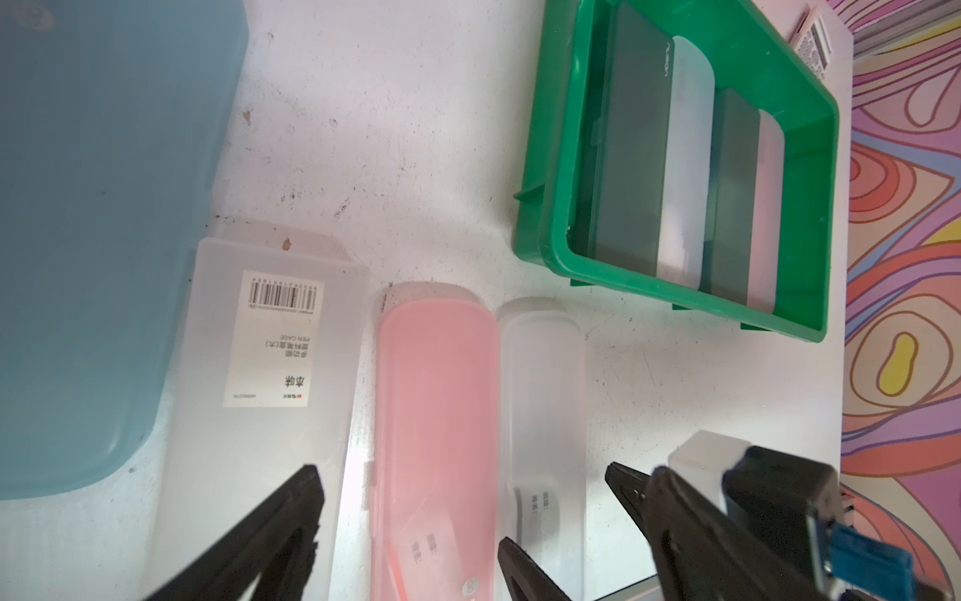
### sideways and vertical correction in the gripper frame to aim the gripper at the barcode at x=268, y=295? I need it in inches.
Left 3.8 in / up 0.8 in

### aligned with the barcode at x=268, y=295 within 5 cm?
No

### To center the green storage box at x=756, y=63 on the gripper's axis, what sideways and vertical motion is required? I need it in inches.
Right 10.3 in / up 5.1 in

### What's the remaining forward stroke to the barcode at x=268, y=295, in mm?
72 mm

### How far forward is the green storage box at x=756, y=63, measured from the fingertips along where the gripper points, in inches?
12.5 in

